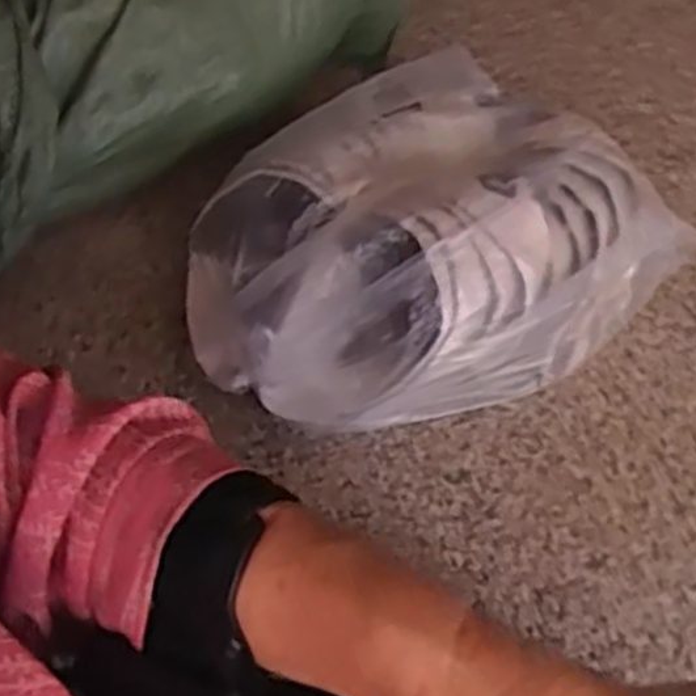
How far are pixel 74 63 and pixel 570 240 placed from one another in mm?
523

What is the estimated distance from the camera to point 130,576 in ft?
1.048

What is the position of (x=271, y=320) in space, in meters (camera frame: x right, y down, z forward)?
(-0.069, -0.025, 0.866)

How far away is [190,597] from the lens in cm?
31.1

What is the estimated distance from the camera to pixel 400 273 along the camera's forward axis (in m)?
0.837

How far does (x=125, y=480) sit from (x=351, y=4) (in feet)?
2.817

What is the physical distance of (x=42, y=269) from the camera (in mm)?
1061

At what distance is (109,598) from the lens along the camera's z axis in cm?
32.5

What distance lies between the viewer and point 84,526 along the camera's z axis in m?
0.327

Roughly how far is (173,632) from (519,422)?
27.26 inches

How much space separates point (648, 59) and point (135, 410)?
43.02 inches

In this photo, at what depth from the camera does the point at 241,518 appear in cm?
31.3

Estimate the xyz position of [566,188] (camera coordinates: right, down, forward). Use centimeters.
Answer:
(20.2, -15.0, 91.1)

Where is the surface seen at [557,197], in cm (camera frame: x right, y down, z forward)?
(19.3, -14.1, 90.5)

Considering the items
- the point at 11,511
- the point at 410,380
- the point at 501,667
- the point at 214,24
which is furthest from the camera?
the point at 214,24

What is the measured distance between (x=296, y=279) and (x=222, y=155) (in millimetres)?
259

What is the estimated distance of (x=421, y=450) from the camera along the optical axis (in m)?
0.945

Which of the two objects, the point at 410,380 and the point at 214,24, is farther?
the point at 214,24

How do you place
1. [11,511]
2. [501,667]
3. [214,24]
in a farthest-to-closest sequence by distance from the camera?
[214,24] > [11,511] > [501,667]

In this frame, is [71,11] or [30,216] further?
[30,216]

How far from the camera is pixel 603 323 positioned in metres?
0.978

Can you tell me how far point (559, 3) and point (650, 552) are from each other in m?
0.763

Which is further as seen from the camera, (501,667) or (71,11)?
(71,11)
